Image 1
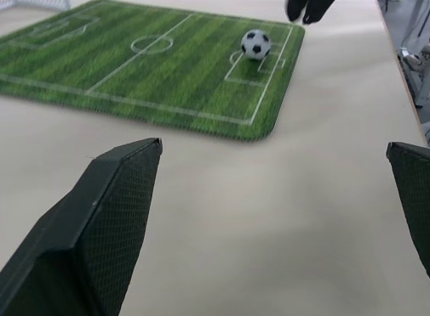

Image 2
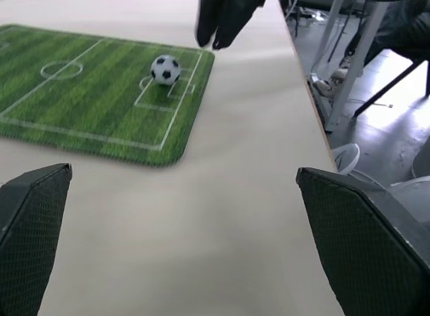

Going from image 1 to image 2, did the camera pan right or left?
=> right
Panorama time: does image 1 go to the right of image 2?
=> no
